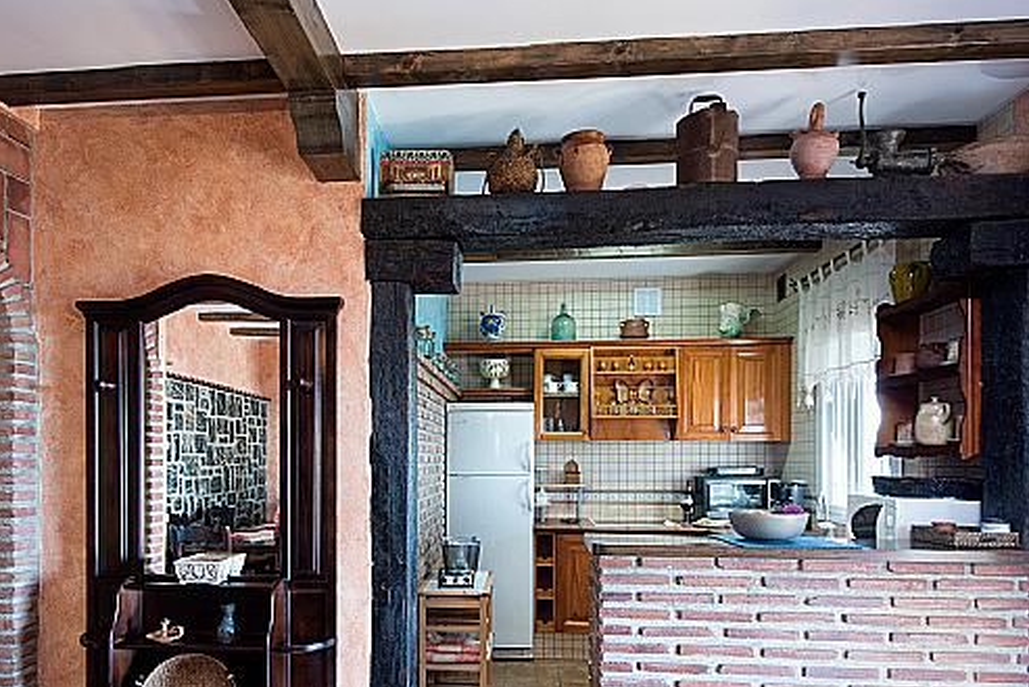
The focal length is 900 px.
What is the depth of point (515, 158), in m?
3.471
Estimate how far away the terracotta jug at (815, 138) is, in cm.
329.9
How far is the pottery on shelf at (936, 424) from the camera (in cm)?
376.0
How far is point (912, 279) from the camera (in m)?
4.012
